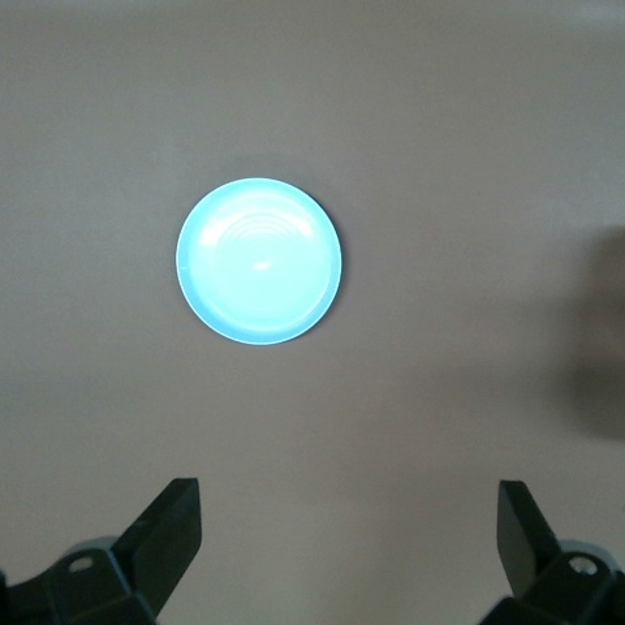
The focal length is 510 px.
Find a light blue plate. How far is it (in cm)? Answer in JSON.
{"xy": [259, 253], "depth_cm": 57.4}
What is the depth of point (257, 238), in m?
0.572
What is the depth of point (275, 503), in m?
0.619
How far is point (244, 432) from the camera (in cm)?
60.7
